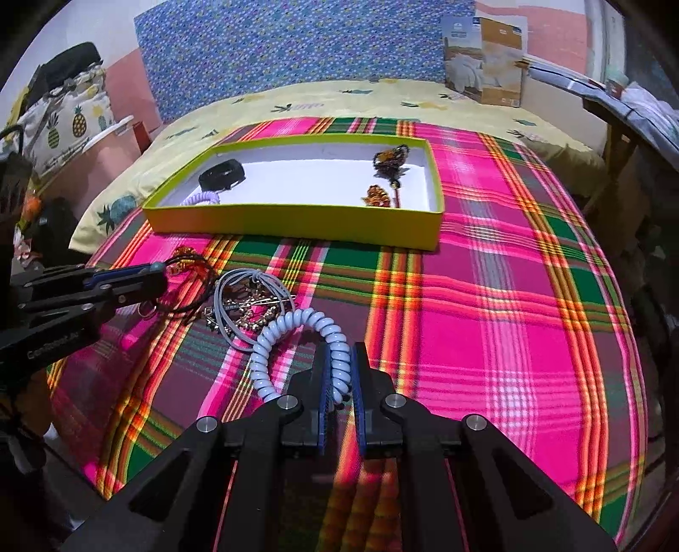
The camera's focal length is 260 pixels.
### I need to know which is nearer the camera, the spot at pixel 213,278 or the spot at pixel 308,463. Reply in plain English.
The closer one is the spot at pixel 308,463.

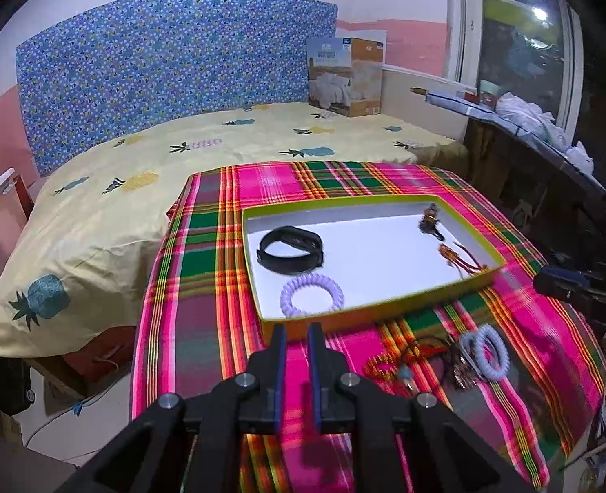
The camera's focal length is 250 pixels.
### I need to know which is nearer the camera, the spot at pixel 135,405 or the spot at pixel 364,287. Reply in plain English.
The closer one is the spot at pixel 135,405.

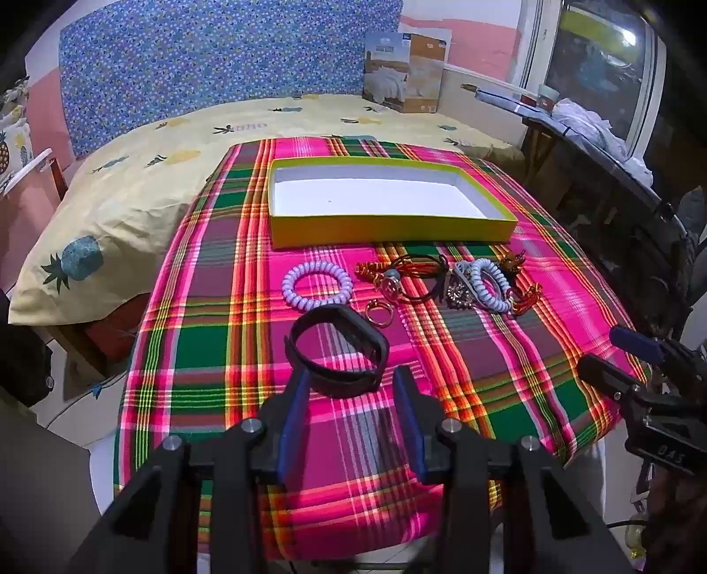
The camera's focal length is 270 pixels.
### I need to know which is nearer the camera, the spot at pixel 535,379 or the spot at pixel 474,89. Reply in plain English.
The closer one is the spot at pixel 535,379.

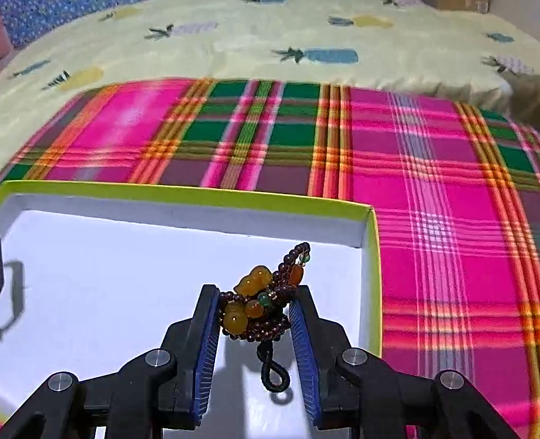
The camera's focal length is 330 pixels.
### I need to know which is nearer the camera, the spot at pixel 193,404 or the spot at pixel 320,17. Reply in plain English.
The closer one is the spot at pixel 193,404.

